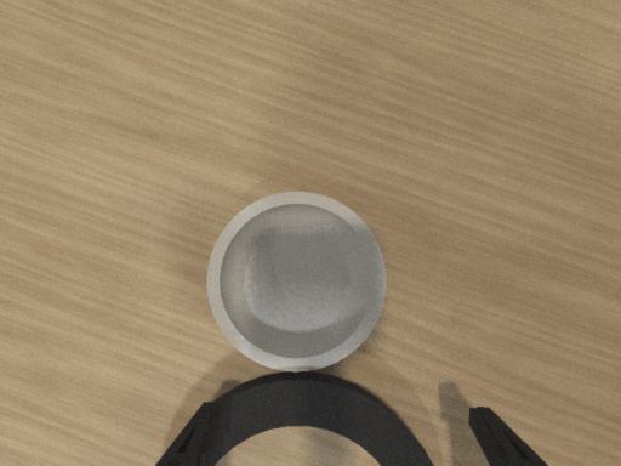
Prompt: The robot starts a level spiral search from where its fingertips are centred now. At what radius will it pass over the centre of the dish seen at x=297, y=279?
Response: 4.5 cm

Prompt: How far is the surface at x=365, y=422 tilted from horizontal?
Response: 0°

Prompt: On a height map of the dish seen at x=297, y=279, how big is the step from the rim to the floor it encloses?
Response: 1.4 cm

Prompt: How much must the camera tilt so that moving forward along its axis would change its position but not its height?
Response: 82°

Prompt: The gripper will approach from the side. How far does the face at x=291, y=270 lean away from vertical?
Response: 90°

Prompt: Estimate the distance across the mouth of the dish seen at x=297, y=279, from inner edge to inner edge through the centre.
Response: 5.8 cm

